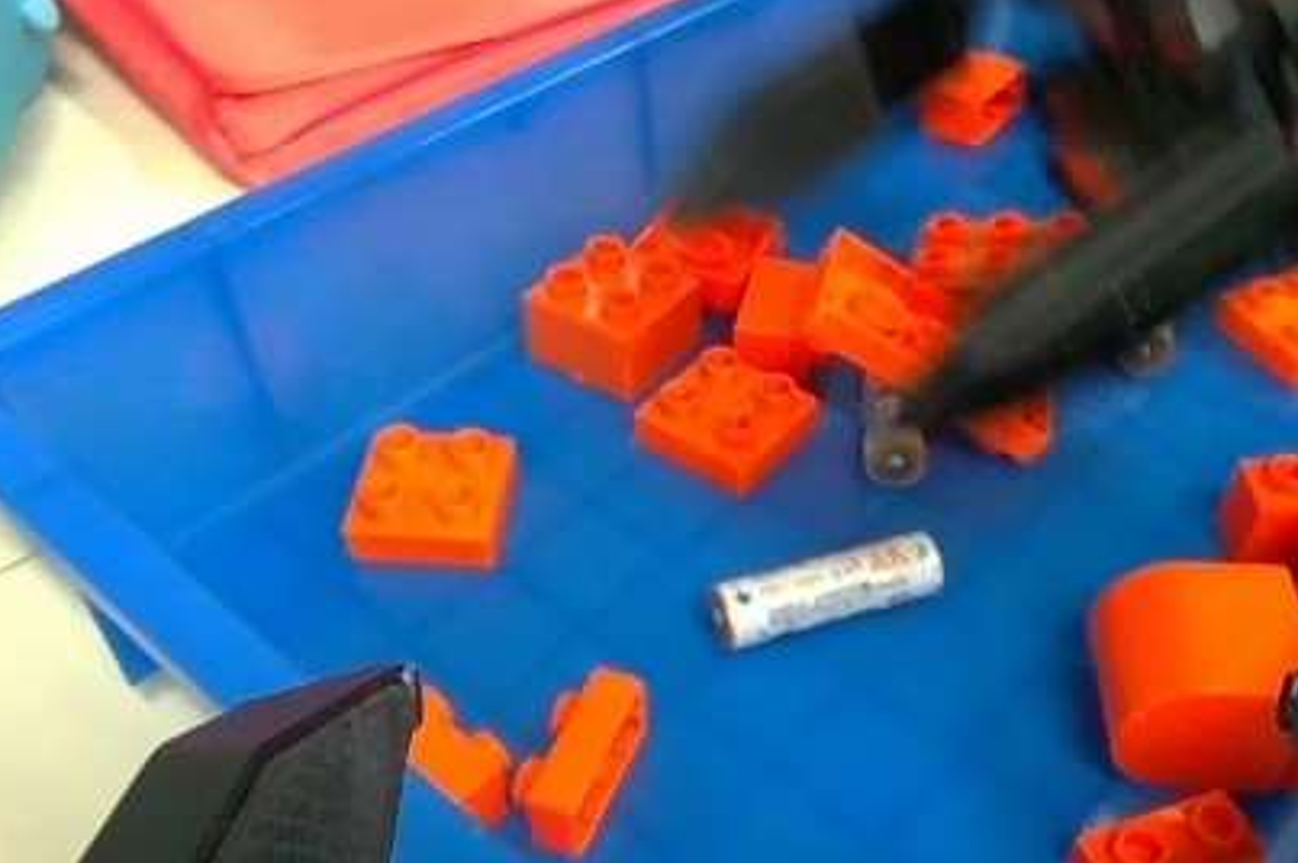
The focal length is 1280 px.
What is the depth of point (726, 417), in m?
0.28
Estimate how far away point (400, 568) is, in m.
0.26
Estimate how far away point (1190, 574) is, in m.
0.23
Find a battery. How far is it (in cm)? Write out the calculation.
Location: (884, 574)
Edge pixels: (713, 621), (939, 557)
Size in pixels = sqrt((939 - 713)**2 + (621 - 557)**2) = 235 px
True size ~ 4.8 cm
Distance = focal length * true size / size in pixels = 1280 * 4.8 / 235 = 26.1 cm
